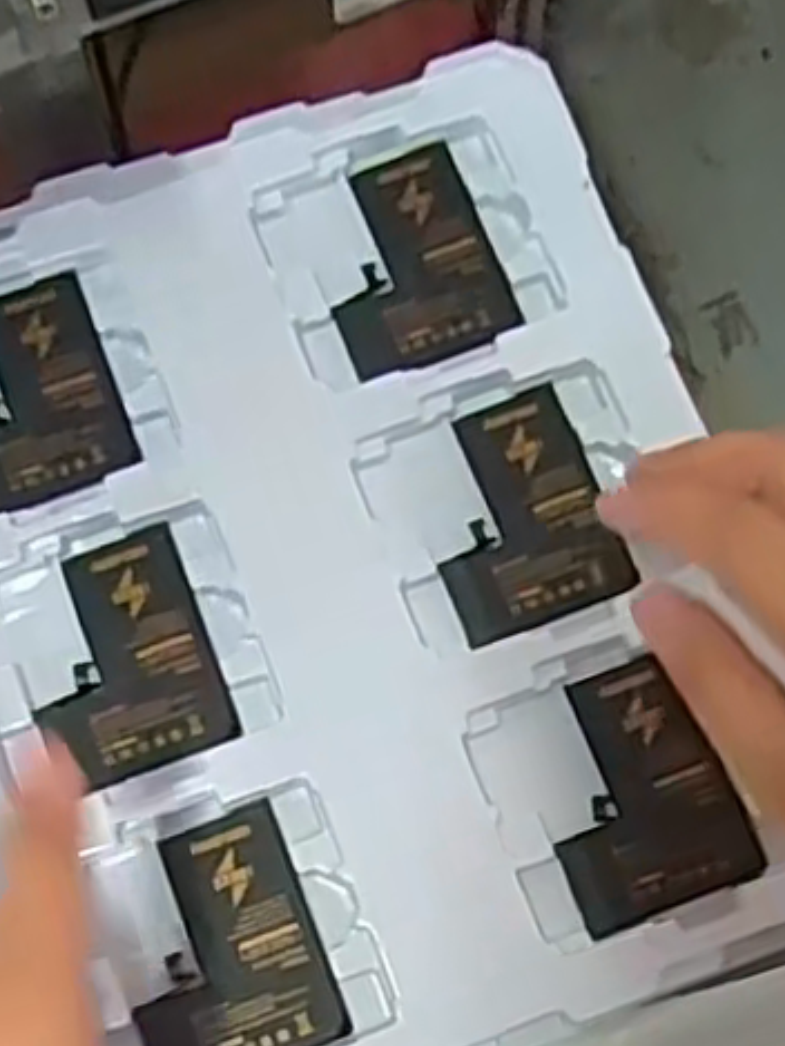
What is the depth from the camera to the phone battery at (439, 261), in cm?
47.1
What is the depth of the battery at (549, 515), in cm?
45.0
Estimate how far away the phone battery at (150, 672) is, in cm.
43.9
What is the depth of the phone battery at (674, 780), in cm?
42.9
